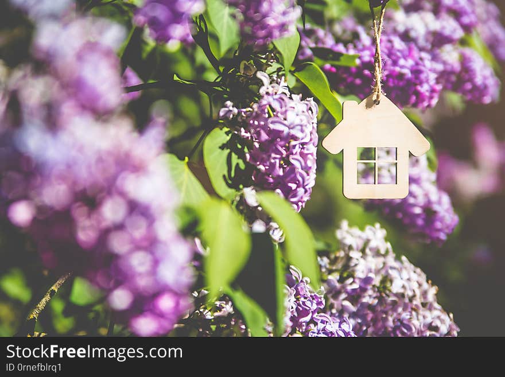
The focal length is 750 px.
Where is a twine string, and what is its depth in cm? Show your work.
Location: (378, 55)
Endpoints: (377, 104), (383, 4)
Apparent size = sqrt((383 - 377)**2 + (104 - 4)**2) = 100 px
True size ~ 5.9 cm
Depth = focal length * true size / apparent size = 750 * 5.9 / 100 = 44.2 cm
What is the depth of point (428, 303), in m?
0.522
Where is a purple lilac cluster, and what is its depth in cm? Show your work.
Location: (279, 139)
Endpoints: (258, 72), (300, 208)
Apparent size = sqrt((300 - 258)**2 + (208 - 72)**2) = 142 px
True size ~ 7.8 cm
Depth = focal length * true size / apparent size = 750 * 7.8 / 142 = 41.2 cm
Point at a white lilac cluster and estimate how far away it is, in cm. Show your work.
Location: (380, 288)
Endpoints: (332, 252), (456, 335)
Apparent size = sqrt((456 - 332)**2 + (335 - 252)**2) = 149 px
True size ~ 10.2 cm
Depth = focal length * true size / apparent size = 750 * 10.2 / 149 = 51.3 cm
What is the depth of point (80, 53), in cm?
39.1
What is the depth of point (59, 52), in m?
0.393
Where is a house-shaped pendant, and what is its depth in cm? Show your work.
Location: (376, 148)
Endpoints: (368, 97), (383, 198)
Apparent size = sqrt((383 - 368)**2 + (198 - 97)**2) = 102 px
True size ~ 6.0 cm
Depth = focal length * true size / apparent size = 750 * 6.0 / 102 = 44.1 cm
